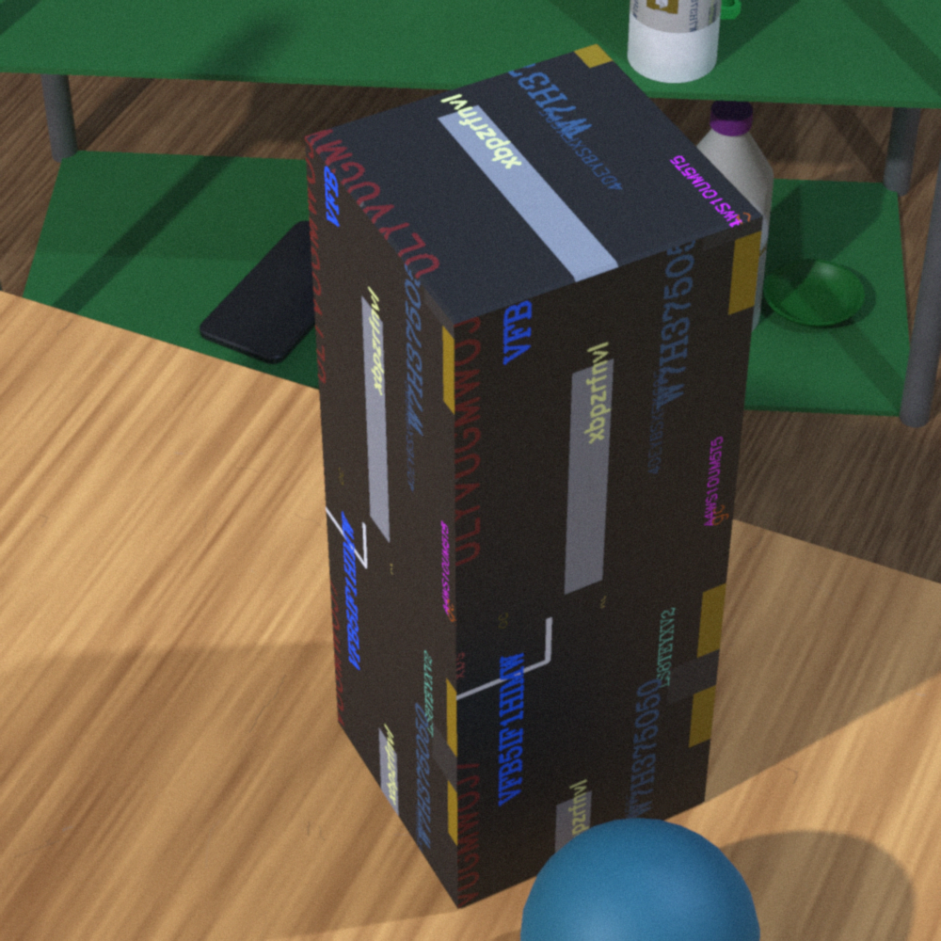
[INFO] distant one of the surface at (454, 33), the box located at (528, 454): The surface at (454, 33)
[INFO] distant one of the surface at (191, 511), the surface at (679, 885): The surface at (191, 511)
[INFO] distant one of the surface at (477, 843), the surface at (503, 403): The surface at (477, 843)
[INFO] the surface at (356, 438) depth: 0.600 m
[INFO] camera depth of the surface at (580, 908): 0.594 m
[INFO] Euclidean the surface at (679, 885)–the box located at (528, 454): 0.111 m
